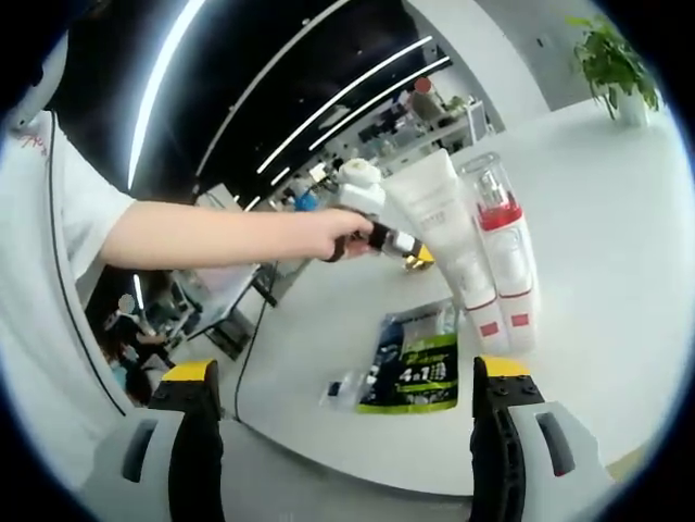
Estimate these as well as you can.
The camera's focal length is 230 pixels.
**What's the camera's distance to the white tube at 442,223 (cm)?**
17.2 centimeters

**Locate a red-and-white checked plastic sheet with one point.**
no red-and-white checked plastic sheet in view

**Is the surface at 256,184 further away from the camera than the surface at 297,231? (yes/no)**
yes

